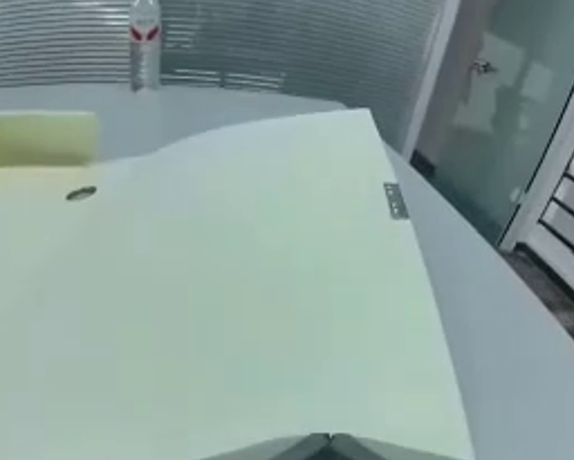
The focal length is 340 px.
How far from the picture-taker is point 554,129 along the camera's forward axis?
4.993 ft

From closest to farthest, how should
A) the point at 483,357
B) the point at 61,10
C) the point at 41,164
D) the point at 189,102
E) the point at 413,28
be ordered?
the point at 483,357 → the point at 41,164 → the point at 189,102 → the point at 61,10 → the point at 413,28

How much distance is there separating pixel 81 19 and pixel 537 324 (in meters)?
1.497

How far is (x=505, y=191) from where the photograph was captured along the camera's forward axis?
1754mm

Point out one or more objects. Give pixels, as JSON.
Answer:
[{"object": "cover", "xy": [155, 297]}]

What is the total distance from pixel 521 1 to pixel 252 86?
1351mm

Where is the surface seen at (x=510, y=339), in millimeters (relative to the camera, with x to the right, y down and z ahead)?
(161, 77, 203)

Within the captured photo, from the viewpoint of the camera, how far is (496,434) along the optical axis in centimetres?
14.0

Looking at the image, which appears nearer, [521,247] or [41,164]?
[41,164]

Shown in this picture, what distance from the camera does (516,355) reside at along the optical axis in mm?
191

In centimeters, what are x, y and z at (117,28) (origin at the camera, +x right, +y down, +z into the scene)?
(-60.6, -71.8, 109.2)

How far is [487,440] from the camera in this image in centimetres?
13.7

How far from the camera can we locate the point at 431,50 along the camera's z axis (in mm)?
1244

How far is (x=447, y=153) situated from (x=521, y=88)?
0.746m

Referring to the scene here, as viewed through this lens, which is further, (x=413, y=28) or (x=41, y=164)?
(x=413, y=28)

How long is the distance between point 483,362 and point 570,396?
0.070 meters

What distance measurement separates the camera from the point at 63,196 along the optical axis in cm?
28.9

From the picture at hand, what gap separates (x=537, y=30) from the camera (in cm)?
130.0
